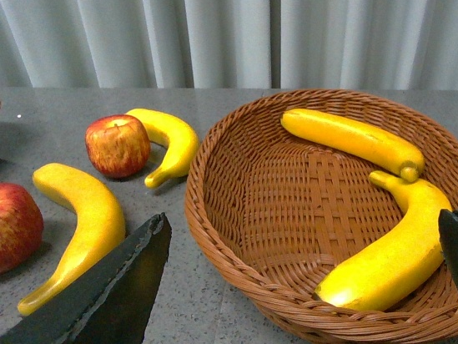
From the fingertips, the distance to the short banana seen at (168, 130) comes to 14.0 inches.
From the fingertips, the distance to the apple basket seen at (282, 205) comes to 9.1 inches.
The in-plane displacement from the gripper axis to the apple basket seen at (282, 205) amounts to 0.2 inches right and 5.7 inches down.
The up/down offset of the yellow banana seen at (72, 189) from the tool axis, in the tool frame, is 5.0 inches down.
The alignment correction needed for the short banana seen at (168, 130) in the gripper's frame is 5.4 inches left and 4.9 inches down.
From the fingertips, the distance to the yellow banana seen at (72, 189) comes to 11.8 inches.
